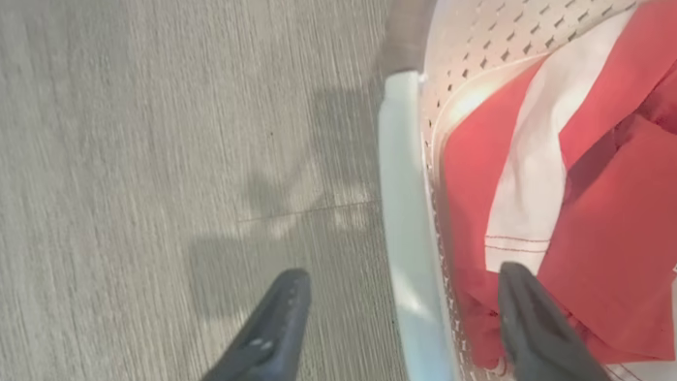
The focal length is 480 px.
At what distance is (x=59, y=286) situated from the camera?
29.3 cm

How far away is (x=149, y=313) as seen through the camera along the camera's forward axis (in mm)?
286

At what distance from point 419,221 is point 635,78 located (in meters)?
0.156

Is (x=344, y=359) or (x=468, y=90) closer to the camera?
(x=468, y=90)

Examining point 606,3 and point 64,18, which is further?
point 64,18

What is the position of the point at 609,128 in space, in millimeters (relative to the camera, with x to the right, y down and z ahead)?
(124, -29, 202)

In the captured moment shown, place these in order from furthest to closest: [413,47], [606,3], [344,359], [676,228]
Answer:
[344,359] → [606,3] → [676,228] → [413,47]

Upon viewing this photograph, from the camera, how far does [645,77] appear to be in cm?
19.5

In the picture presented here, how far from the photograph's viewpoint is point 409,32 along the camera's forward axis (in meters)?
0.122

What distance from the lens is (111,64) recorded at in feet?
0.947

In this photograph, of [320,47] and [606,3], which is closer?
[606,3]

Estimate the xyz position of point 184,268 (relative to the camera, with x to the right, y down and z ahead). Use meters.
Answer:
(-0.086, 0.045, 0.284)

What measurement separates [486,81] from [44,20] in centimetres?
24.6

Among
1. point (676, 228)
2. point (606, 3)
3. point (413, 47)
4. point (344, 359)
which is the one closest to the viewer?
point (413, 47)

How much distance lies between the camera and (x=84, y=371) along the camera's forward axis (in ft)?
0.956

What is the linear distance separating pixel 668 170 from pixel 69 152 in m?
0.310

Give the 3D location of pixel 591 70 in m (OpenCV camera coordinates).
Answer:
(0.116, -0.056, 0.206)

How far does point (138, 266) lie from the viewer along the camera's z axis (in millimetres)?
287

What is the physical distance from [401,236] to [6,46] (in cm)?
28.6

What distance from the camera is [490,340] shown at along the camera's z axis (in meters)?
0.223

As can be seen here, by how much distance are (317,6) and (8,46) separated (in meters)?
0.174

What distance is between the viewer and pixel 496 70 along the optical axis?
0.234m

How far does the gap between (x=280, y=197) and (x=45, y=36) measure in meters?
0.158
